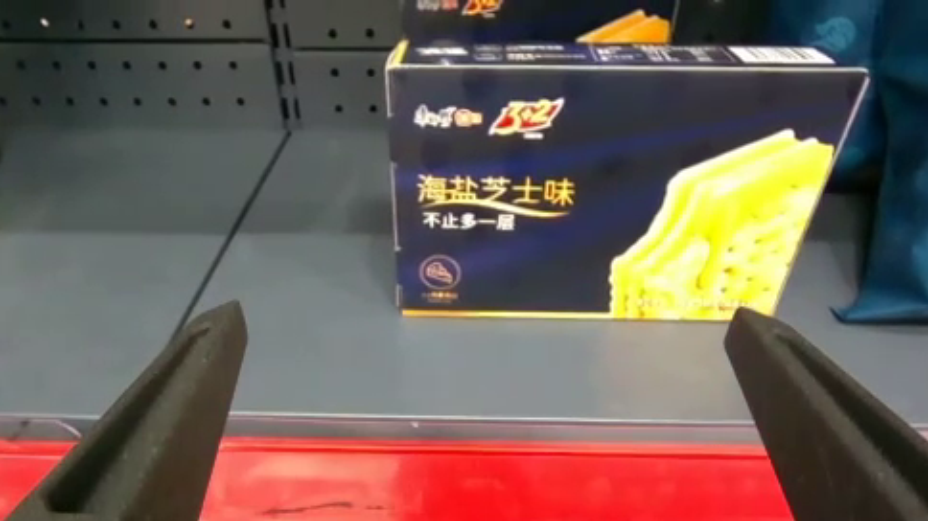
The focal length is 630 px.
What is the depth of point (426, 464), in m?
0.225
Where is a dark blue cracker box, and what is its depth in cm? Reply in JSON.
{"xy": [612, 169], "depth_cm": 22.9}
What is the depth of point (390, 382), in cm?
24.3
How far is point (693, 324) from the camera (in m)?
0.268
